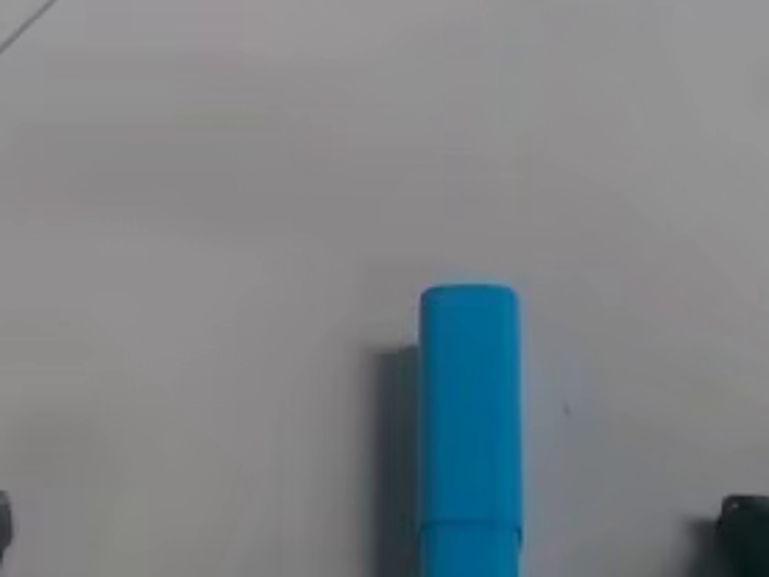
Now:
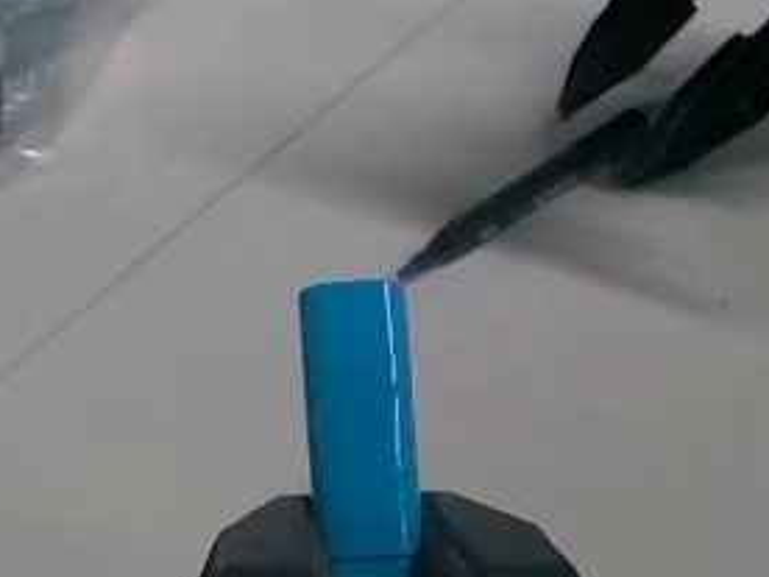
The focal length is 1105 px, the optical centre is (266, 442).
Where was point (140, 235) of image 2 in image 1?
out of view
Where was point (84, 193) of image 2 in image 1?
out of view
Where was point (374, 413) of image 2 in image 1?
moved
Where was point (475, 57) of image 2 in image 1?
out of view
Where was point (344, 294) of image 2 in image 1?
moved
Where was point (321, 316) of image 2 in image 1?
moved
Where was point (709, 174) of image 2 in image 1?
out of view
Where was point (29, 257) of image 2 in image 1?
out of view
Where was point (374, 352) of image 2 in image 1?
moved
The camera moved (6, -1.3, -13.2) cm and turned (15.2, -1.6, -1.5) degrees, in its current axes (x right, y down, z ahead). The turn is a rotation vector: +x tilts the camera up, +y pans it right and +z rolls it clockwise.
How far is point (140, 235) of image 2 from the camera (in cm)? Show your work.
In image 1: out of view, so can't triangulate
Depth by eye ≈ 37.1 cm
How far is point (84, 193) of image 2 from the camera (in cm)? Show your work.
In image 1: out of view, so can't triangulate
Depth by eye ≈ 39.5 cm
